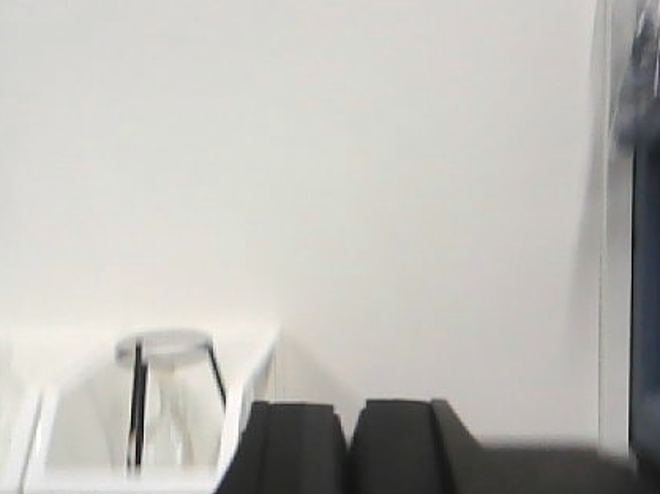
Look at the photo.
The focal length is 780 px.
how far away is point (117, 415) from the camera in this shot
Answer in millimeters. ~710 mm.
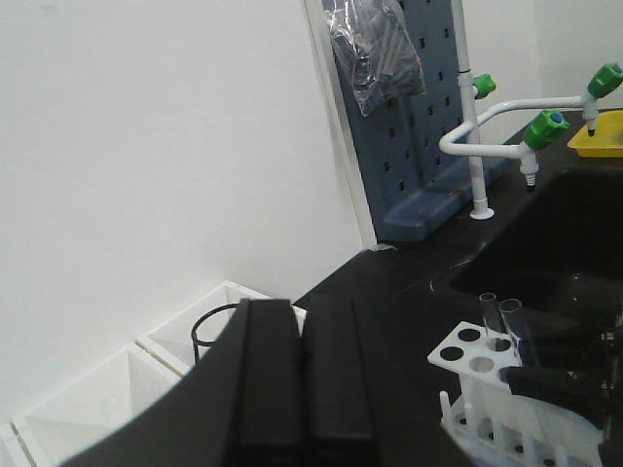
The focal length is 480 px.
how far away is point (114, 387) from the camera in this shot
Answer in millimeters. ~622 mm.
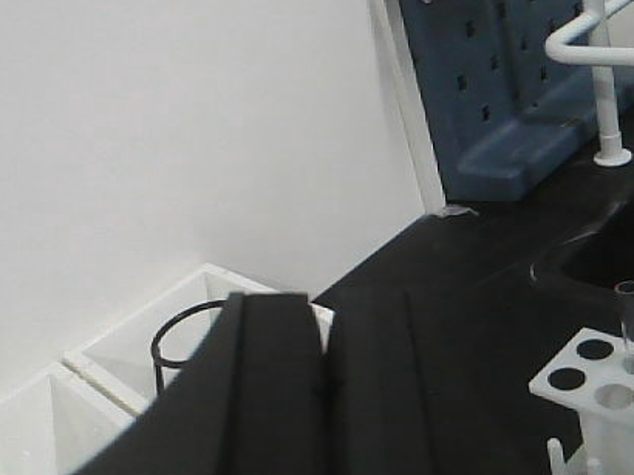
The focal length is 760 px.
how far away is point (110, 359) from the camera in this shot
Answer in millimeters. ~676 mm.
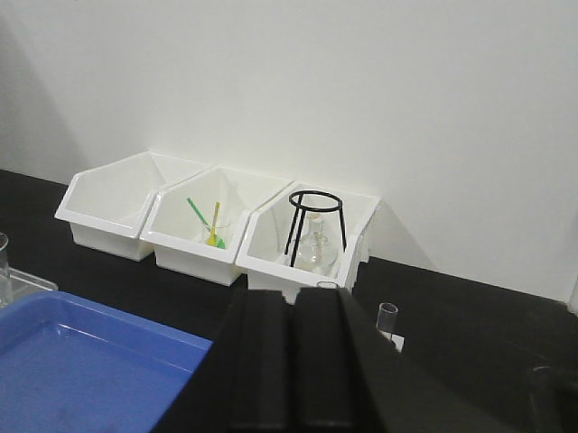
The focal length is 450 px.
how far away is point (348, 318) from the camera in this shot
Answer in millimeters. ~98 mm.
